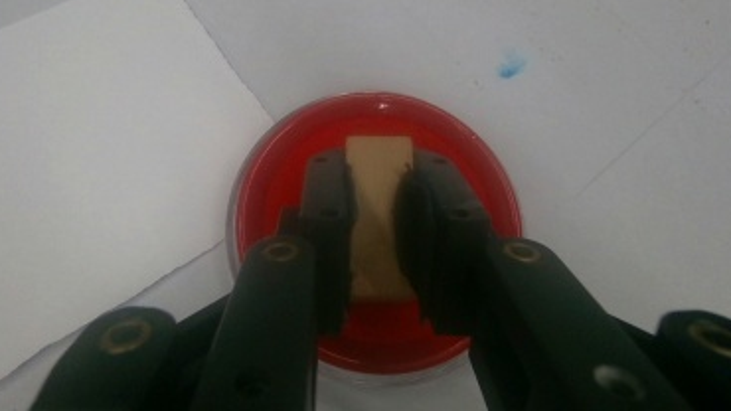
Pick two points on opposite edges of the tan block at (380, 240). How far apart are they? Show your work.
Real span ≈ 3.7 cm
Edge pixels: (379, 136), (381, 300)
Span in the image = sqrt((381 - 379)^2 + (300 - 136)^2) = 164 px
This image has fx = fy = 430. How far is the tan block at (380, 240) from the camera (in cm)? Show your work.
Distance from the camera = focal length * real span / span in the image = 430 * 3.7 / 164 = 9.7 cm
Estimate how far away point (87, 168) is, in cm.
12.6
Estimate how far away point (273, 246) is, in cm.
7.5
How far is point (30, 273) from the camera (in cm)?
11.4
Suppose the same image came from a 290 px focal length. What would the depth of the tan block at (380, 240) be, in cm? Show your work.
Distance from the camera = focal length * real span / span in the image = 290 * 3.7 / 164 = 6.5 cm
